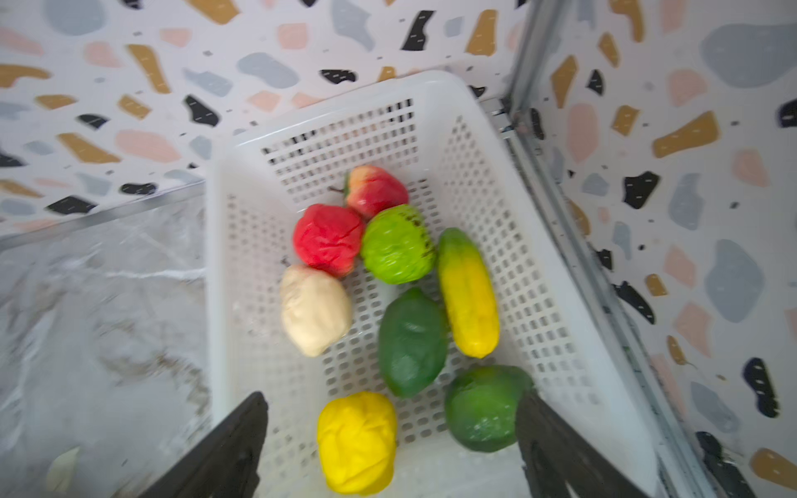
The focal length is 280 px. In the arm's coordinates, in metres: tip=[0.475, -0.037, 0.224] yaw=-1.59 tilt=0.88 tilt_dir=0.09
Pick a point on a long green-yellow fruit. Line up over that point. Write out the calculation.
Long green-yellow fruit: at (471, 306)
Where the gripper would land: (413, 387)
Offset right in the picture ≈ 0.054 m
Offset up in the picture ≈ 0.060 m
Picture right, in the arm's axes = (cos(yaw), sin(yaw)) = (cos(-1.59), sin(-1.59)) = (-0.019, -1.000)
Picture up, in the arm's axes = (-sin(yaw), cos(yaw)) = (1.000, -0.019)
Move = offset right × picture right + offset up × picture up = 0.054 × (-0.019, -1.000) + 0.060 × (1.000, -0.019) = (0.059, -0.055) m
Goal = tip + move = (0.475, -0.037) + (0.059, -0.055) = (0.534, -0.092) m
Length of the move = √(0.059² + (-0.055)²) = 0.081 m
Lined up before moving (within 0.02 m)? 0.081 ≥ 0.02, so no
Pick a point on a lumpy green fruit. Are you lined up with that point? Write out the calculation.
Lumpy green fruit: at (485, 393)
Where the gripper would land: (413, 387)
Offset right in the picture ≈ 0.056 m
Offset up in the picture ≈ -0.004 m
Picture right, in the arm's axes = (cos(yaw), sin(yaw)) = (cos(-1.59), sin(-1.59)) = (-0.019, -1.000)
Picture up, in the arm's axes = (-sin(yaw), cos(yaw)) = (1.000, -0.019)
Move = offset right × picture right + offset up × picture up = 0.056 × (-0.019, -1.000) + (-0.004) × (1.000, -0.019) = (-0.005, -0.056) m
Goal = tip + move = (0.475, -0.037) + (-0.005, -0.056) = (0.470, -0.093) m
Length of the move = √((-0.005)² + (-0.056)²) = 0.056 m
Lined up (within 0.02 m)? 0.056 ≥ 0.02, so no
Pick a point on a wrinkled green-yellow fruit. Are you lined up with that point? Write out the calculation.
Wrinkled green-yellow fruit: at (397, 251)
Where the gripper would land: (413, 387)
Offset right in the picture ≈ -0.010 m
Offset up in the picture ≈ 0.107 m
Picture right, in the arm's axes = (cos(yaw), sin(yaw)) = (cos(-1.59), sin(-1.59)) = (-0.019, -1.000)
Picture up, in the arm's axes = (-sin(yaw), cos(yaw)) = (1.000, -0.019)
Move = offset right × picture right + offset up × picture up = -0.010 × (-0.019, -1.000) + 0.107 × (1.000, -0.019) = (0.107, 0.008) m
Goal = tip + move = (0.475, -0.037) + (0.107, 0.008) = (0.582, -0.029) m
Length of the move = √(0.107² + 0.008²) = 0.107 m
Lined up (within 0.02 m)? 0.107 ≥ 0.02, so no
